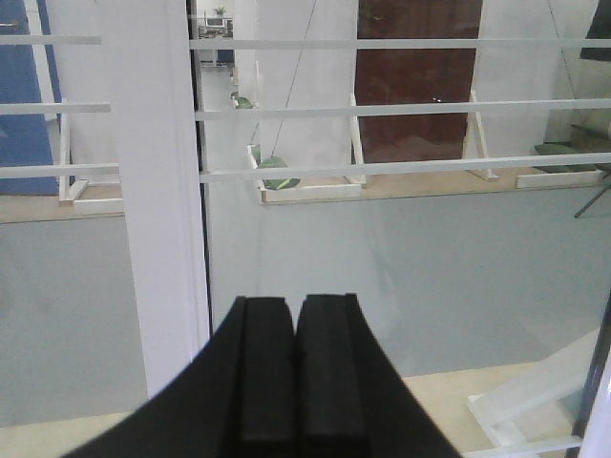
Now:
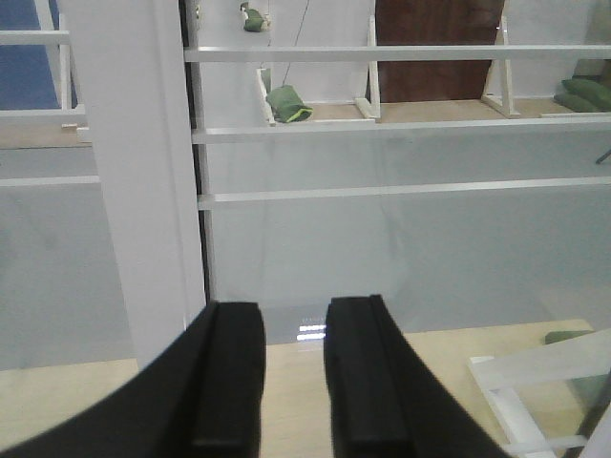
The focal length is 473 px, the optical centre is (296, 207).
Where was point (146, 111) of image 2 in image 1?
[161, 71]
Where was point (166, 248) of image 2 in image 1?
[174, 200]
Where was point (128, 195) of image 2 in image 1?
[143, 147]
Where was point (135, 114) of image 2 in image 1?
[151, 74]
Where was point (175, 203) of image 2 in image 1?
[182, 157]
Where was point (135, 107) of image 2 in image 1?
[152, 68]
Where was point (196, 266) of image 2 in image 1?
[199, 220]
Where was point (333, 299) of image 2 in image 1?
on the gripper
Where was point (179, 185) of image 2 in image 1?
[186, 139]
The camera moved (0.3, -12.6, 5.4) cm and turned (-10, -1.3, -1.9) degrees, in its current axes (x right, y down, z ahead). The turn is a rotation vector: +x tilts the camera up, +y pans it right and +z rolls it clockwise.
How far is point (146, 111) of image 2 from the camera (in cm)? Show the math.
Same point in image 1: (161, 71)
Lens distortion: small
Without the rotation = (161, 71) rotated by (10, 1.3, 1.9) degrees = (170, -28)
Parallax in y = -28 - 111 = -139 px
Pixels from centre = -28 - 207 = -235 px
Depth = (focal length × move down - pixels from centre × move ahead) / parallax = (473 × (-12.6) - (-235) × 5.4) / (-139) = (-5959.8 - (-1269)) / (-139) = -4690.8 / (-139) = 33.7 cm
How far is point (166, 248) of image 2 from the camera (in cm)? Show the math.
Same point in image 1: (174, 200)
Lens distortion: small
Without the rotation = (174, 200) rotated by (10, 1.3, 1.9) degrees = (185, 113)
Parallax in y = 113 - 248 = -135 px
Pixels from centre = 113 - 207 = -94 px
Depth = (focal length × move down - pixels from centre × move ahead) / parallax = (473 × (-12.6) - (-94) × 5.4) / (-135) = (-5959.8 - (-507.6)) / (-135) = -5452.2 / (-135) = 40.4 cm
